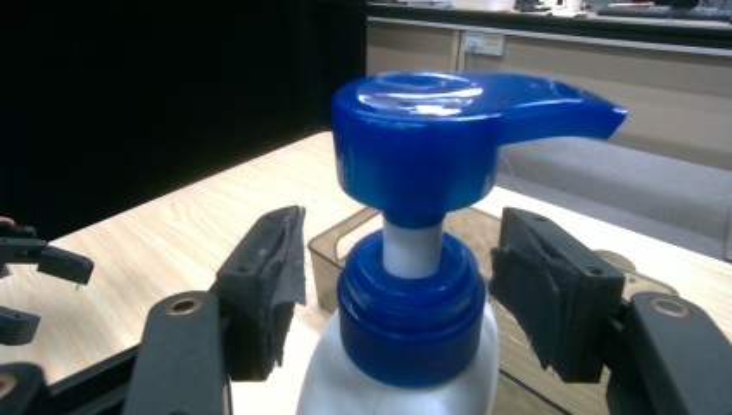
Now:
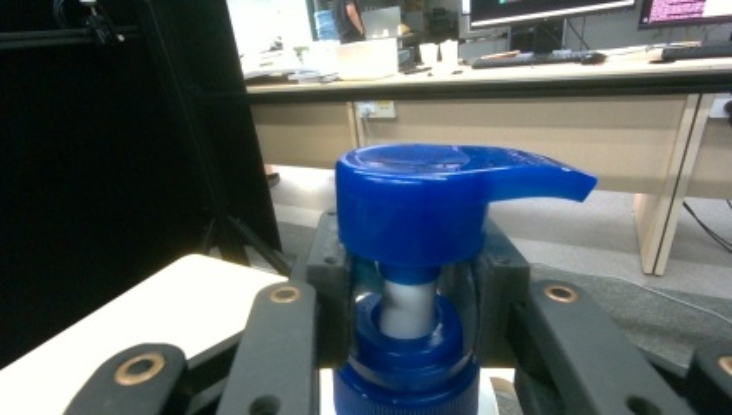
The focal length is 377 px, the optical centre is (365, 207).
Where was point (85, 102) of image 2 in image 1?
out of view
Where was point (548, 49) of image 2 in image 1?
[689, 4]
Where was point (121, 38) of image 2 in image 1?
out of view
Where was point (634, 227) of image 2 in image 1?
[726, 215]
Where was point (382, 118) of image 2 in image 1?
[487, 55]
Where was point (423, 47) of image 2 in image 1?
out of view
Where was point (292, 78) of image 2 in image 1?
[402, 1]
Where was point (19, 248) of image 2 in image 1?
[160, 114]
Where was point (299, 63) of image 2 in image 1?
out of view
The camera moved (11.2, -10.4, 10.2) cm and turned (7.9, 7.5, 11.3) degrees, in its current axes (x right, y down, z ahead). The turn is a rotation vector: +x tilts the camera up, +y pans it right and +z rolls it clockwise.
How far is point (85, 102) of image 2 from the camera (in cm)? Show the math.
Match in image 1: out of view, so can't triangulate
Depth by eye ≈ 115.0 cm
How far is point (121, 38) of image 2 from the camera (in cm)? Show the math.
Match in image 1: out of view, so can't triangulate
Depth by eye ≈ 114.0 cm
